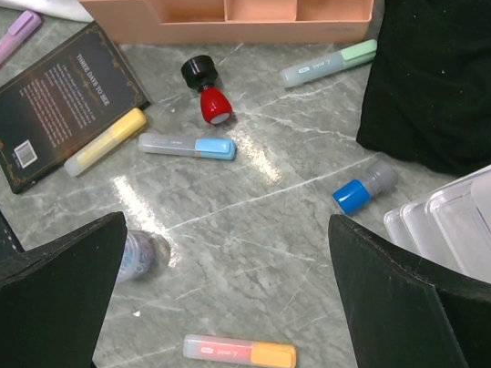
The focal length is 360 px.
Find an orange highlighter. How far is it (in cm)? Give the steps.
Pixel: (265, 354)
Edges: (183, 346), (295, 357)
Size in pixels = sqrt((295 - 183)^2 + (357 - 346)^2) = 113 px
True size ≈ 11.8 cm
Distance = focal length * true size / size in pixels = 360 * 11.8 / 113 = 37.6 cm
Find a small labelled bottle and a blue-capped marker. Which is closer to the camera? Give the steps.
Small labelled bottle: pixel (379, 179), depth ≈ 37.0 cm
Blue-capped marker: pixel (154, 143), depth ≈ 43.1 cm
Comparison: 37.0 < 43.1
Closer: small labelled bottle
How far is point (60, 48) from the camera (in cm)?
48.1
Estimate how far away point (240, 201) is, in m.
0.414
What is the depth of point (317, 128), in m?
0.418
